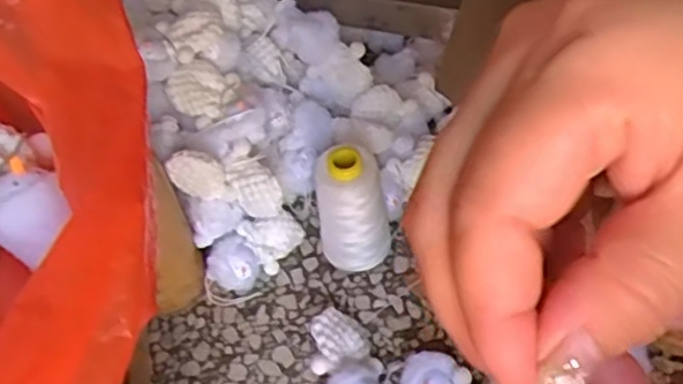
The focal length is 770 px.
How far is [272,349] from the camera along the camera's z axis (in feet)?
1.953

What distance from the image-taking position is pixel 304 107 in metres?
0.653

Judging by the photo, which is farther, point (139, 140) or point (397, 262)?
point (397, 262)

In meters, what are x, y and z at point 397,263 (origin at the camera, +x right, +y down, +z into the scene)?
(0.046, 0.058, 0.630)

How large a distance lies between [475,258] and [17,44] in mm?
202

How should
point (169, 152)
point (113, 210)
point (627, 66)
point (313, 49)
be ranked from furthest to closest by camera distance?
point (313, 49)
point (169, 152)
point (113, 210)
point (627, 66)

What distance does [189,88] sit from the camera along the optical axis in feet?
1.978

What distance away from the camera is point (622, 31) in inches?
5.49

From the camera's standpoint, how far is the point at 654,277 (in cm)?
14.4

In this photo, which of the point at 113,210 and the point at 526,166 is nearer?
the point at 526,166

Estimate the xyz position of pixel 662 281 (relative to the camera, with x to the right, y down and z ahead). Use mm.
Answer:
(60, 17, 144)

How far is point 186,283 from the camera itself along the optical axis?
60.8cm

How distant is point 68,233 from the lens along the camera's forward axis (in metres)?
0.214

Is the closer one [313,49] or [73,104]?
[73,104]

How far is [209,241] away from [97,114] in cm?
37.0

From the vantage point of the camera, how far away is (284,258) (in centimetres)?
64.0

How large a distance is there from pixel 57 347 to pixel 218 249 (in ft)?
1.325

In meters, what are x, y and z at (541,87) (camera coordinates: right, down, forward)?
(0.038, -0.020, 0.145)

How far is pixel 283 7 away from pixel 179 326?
0.934 feet

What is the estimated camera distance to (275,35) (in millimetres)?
677

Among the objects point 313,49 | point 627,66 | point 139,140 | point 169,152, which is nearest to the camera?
point 627,66

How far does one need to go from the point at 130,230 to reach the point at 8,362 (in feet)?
0.166

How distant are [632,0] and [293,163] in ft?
1.725
